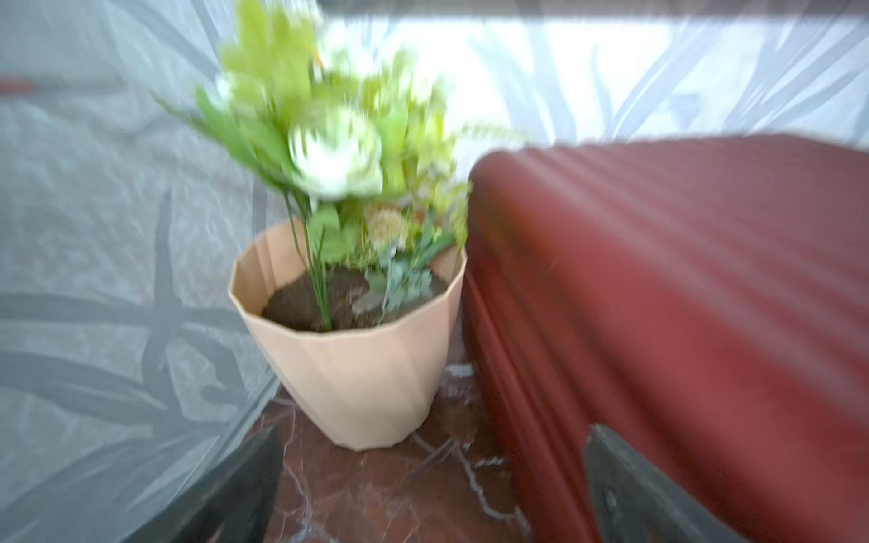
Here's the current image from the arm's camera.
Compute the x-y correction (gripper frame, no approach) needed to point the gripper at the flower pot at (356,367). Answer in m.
Left by 0.052 meters / down by 0.062 meters
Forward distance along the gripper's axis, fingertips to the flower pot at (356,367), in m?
0.096 meters
